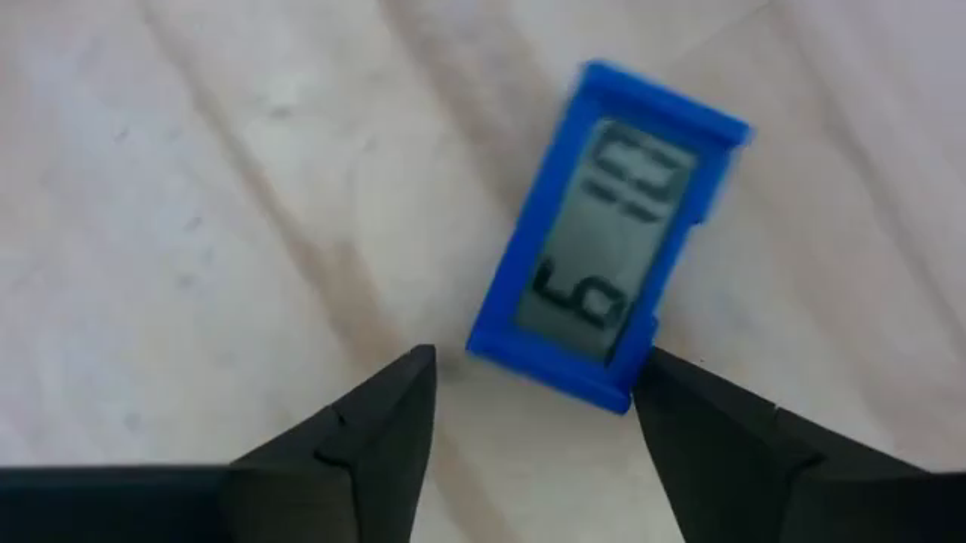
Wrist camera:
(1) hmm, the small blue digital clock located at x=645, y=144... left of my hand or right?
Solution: Should be right.
